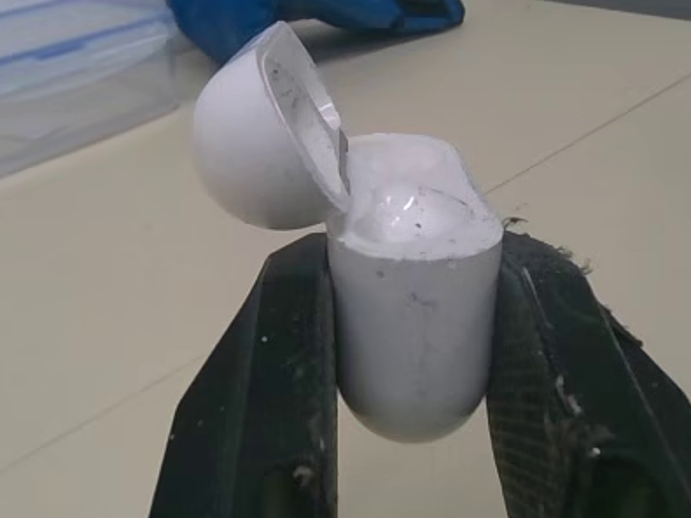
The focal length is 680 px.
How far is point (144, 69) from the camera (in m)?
0.511
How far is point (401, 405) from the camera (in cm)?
7.8
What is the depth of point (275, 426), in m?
0.060
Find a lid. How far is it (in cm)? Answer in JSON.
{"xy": [268, 139], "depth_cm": 7.3}
